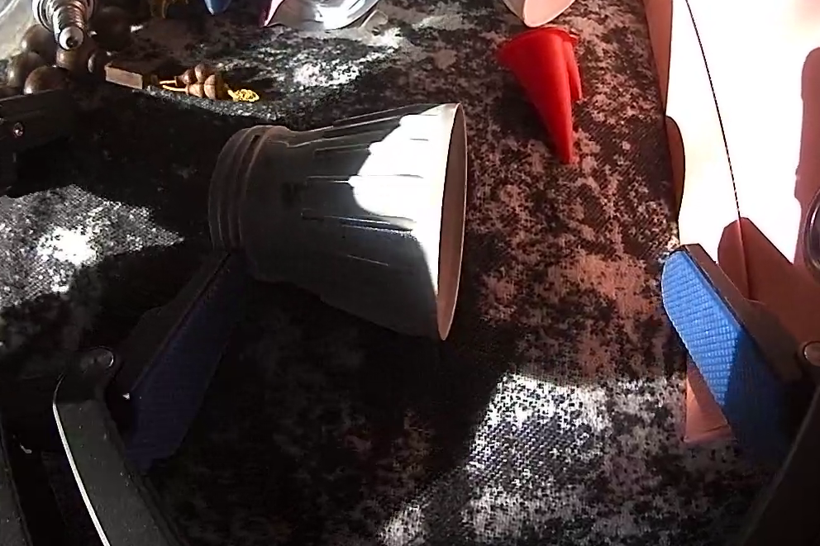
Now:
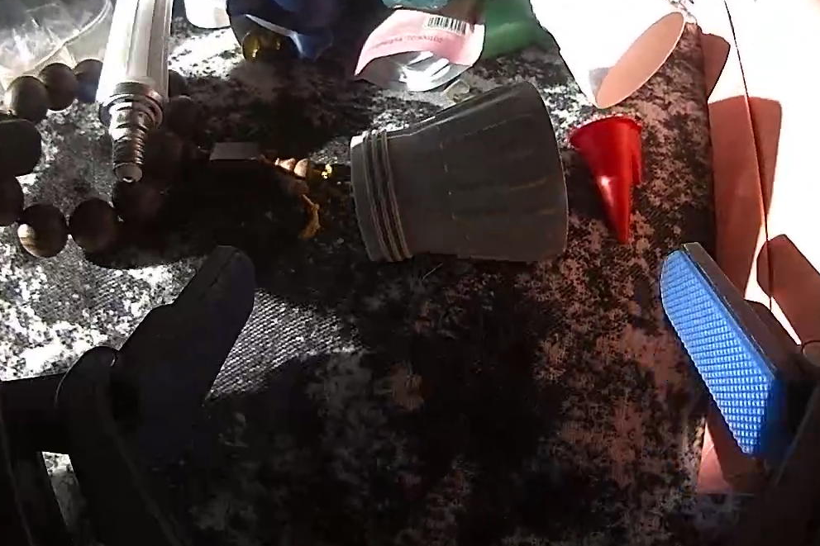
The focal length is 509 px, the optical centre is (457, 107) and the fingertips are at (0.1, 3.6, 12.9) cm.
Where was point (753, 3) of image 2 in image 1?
out of view
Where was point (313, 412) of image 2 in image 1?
[249, 379]
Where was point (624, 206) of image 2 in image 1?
[565, 123]
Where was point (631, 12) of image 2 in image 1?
out of view
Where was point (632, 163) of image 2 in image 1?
[570, 79]
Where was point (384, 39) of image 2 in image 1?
out of view
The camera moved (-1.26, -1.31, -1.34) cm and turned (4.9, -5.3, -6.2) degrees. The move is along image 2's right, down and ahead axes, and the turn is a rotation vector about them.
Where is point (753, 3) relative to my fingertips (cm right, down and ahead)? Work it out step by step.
Match in image 1: out of view, so can't triangulate
Estimated depth ~ 23.5 cm
Right of the camera ~ 15.8 cm
Down from the camera ~ -5.5 cm
From the fingertips = (right, down, depth) - fingertips = (15.8, -5.5, 23.5) - (0.1, 3.6, 12.9) = (15.7, -9.1, 10.6) cm
Is that point where the fingertips would close? no
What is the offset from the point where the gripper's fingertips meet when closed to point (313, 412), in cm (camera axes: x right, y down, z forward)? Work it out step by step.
Match in image 1: (249, 379)
Lens distortion: too large to triangulate
Estimated depth ~ 13.5 cm
Right of the camera ~ -4.5 cm
Down from the camera ~ 9.6 cm
From the fingertips = (right, down, depth) - fingertips = (-4.5, 9.6, 13.5) - (0.1, 3.6, 12.9) = (-4.6, 6.0, 0.6) cm
Is that point where the fingertips would close? no
